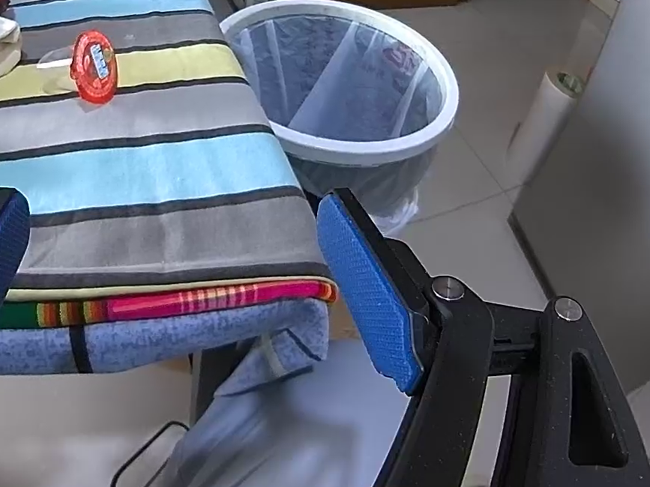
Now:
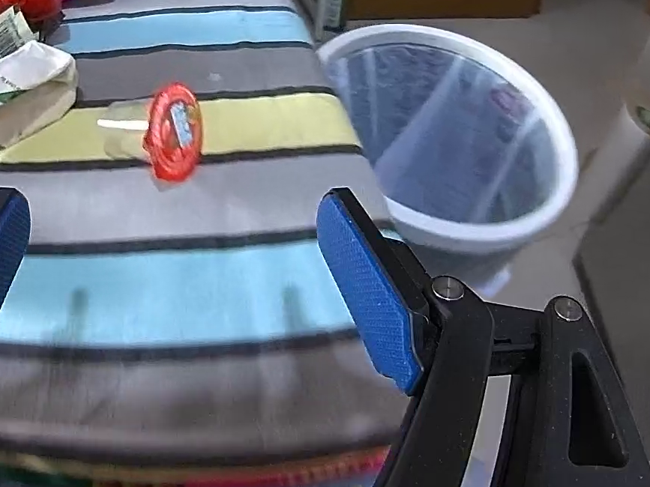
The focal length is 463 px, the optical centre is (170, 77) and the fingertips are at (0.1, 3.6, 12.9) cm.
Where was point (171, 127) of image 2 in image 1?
[91, 61]
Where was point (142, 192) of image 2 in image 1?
[73, 114]
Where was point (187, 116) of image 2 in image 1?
[104, 55]
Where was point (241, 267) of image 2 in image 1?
[146, 157]
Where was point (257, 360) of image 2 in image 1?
[159, 217]
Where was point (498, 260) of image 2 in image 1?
[394, 179]
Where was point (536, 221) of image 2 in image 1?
[422, 138]
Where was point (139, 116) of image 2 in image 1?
[68, 56]
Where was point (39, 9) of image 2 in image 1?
out of view
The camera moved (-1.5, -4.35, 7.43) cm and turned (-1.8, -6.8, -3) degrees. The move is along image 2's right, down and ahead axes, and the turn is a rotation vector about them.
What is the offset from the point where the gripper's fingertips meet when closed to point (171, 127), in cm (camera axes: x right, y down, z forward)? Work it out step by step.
Same point in image 1: (91, 61)
Lens distortion: small
Corrected for the turn = (91, 61) rotated by (1.8, 6.8, 3) degrees = (148, 44)
Disparity in y = 44 - 127 = -83 px
Pixels from centre = 44 - 77 = -33 px
Depth = (focal length · move down - pixels from centre · move ahead) / disparity = (463 · (-4.35) - (-33) · 7.43) / (-83) = (-2014.05 - (-245.19)) / (-83) = -1768.86 / (-83) = 21.3 cm
Right of the camera = (x - centre x) · depth / focal length = (171 - 170) · 21.3 / 463 = 0.0 cm
Down from the camera = (y - centre y) · depth / focal length = (127 - 77) · 21.3 / 463 = 2.3 cm
Offset = (right, down, depth) - fingertips = (0.0, 2.3, 21.3) - (0.1, 3.6, 12.9) = (-0.1, -1.3, 8.4) cm
Between the fingers? no
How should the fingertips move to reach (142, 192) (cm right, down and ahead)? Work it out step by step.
Same point in image 1: (73, 114)
Lens distortion: small
Corrected for the turn = (73, 114) rotated by (1.8, 6.8, 3) degrees = (128, 95)
Disparity in y = 95 - 192 = -97 px
Pixels from centre = 95 - 77 = 18 px
Depth = (focal length · move down - pixels from centre · move ahead) / disparity = (463 · (-4.35) - 18 · 7.43) / (-97) = (-2014.05 - 133.74) / (-97) = -2147.79 / (-97) = 22.1 cm
Right of the camera = (x - centre x) · depth / focal length = (142 - 170) · 22.1 / 463 = -1.3 cm
Down from the camera = (y - centre y) · depth / focal length = (192 - 77) · 22.1 / 463 = 5.5 cm
Offset = (right, down, depth) - fingertips = (-1.3, 5.5, 22.1) - (0.1, 3.6, 12.9) = (-1.4, 1.9, 9.2) cm
Between the fingers? no
